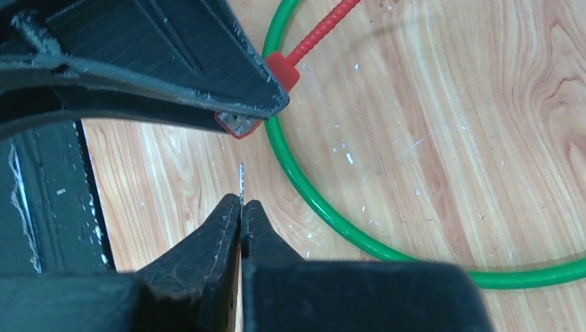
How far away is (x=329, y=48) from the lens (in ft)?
0.981

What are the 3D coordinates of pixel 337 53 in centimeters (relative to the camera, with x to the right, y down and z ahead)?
(3.4, -8.7, 29.8)

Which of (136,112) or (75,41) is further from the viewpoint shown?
(136,112)

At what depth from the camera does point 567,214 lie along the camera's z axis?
0.278m

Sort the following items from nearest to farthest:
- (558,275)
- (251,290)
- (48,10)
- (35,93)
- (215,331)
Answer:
(251,290) < (215,331) < (48,10) < (35,93) < (558,275)

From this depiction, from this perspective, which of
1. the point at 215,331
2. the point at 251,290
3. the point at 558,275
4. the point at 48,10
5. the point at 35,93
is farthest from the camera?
the point at 558,275

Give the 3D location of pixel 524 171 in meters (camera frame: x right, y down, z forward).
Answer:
(0.160, 0.004, 0.282)

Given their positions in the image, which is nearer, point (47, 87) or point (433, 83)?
point (47, 87)

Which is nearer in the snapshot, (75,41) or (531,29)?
(75,41)

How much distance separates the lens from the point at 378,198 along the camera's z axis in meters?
0.292

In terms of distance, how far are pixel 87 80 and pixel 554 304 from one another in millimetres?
315

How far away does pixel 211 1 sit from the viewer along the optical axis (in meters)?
0.141

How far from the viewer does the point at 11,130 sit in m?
0.155

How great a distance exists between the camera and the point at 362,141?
0.965 feet

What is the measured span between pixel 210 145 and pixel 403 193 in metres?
0.154

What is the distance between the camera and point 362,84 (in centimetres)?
29.6

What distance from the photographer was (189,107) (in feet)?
0.579

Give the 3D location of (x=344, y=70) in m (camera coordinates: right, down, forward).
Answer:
(0.039, -0.074, 0.297)

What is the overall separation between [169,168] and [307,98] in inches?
4.95

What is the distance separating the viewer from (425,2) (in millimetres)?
292

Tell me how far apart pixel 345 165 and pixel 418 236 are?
73 mm

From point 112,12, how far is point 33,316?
0.420 ft

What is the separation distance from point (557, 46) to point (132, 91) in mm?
290
